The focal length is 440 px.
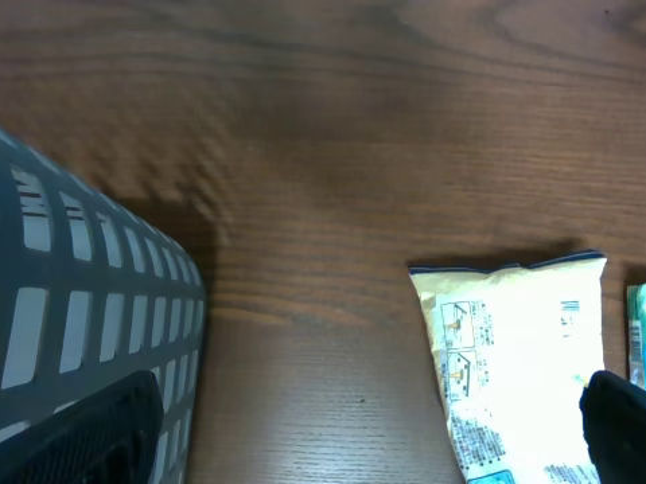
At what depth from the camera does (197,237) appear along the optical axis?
0.342 meters

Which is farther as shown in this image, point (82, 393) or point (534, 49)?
point (534, 49)

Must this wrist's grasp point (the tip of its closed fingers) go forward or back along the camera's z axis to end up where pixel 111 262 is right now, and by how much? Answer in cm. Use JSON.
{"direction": "forward", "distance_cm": 8.8}

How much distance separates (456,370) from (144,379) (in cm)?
22.2

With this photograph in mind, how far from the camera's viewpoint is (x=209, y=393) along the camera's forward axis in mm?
325

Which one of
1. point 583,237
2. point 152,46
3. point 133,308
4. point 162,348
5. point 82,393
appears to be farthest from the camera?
point 152,46

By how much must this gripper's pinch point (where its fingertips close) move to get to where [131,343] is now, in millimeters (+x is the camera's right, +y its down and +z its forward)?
(-92, 11, 105)

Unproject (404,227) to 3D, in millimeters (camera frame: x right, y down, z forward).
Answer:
(62, -11, 328)

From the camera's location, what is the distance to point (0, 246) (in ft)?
0.412

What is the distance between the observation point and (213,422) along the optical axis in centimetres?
32.1

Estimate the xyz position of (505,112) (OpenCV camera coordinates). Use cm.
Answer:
(14.5, -10.3, 33.4)

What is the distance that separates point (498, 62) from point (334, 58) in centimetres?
13.3

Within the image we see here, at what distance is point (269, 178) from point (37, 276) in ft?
0.718

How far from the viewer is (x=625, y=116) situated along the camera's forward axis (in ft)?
1.063

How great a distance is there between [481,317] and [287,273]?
14.3cm

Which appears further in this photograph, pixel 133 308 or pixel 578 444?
pixel 578 444

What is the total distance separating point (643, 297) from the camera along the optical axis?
280 millimetres

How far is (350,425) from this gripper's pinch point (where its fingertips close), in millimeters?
238

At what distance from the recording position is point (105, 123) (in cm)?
36.4

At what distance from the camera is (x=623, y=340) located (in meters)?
0.299

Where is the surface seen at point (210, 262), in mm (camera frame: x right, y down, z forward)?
(-83, 16, 339)

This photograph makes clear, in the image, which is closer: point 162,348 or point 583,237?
point 162,348

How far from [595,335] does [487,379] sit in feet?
0.255

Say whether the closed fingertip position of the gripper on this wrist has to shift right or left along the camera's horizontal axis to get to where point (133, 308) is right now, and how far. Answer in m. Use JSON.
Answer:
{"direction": "left", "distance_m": 0.092}

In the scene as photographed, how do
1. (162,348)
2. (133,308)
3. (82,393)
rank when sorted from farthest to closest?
(162,348), (133,308), (82,393)

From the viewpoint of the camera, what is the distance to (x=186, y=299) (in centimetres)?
27.7

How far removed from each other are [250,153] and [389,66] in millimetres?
131
